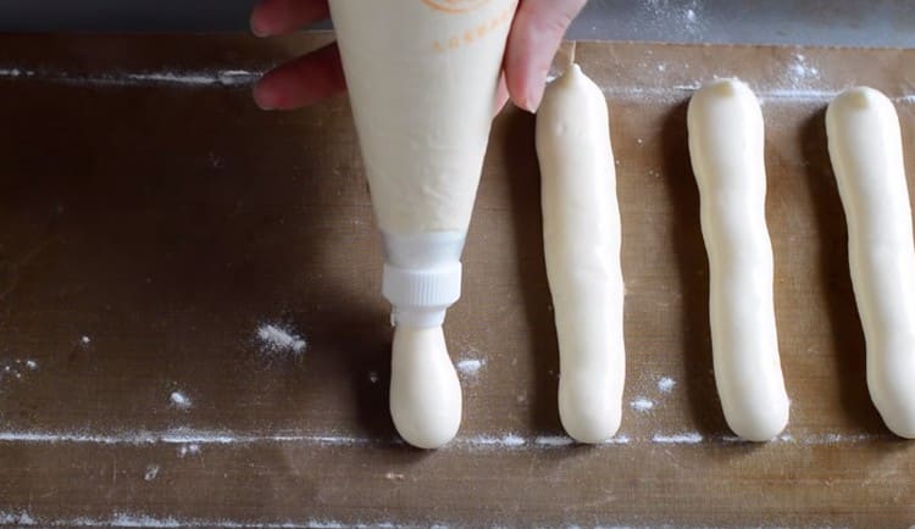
the rounded dough end at pixel 423,388 measured width (millimeters): 22
3D distance between the white dough batter at pixel 581,255 and the white nozzle at pixel 422,276 (millimeters): 63
the white nozzle est. width (millimeters): 24
